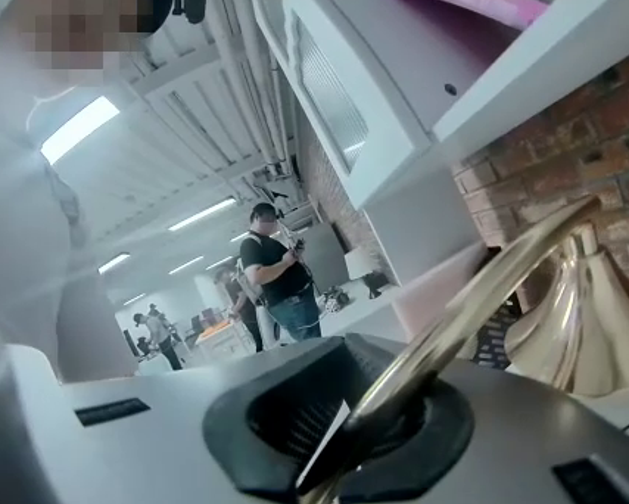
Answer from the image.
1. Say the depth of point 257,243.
1.62 m
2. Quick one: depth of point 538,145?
0.25 m
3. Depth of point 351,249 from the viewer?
2.48 m
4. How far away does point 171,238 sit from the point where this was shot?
3.39 m
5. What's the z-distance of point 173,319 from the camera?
3.52 m
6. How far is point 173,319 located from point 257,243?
3.02 m
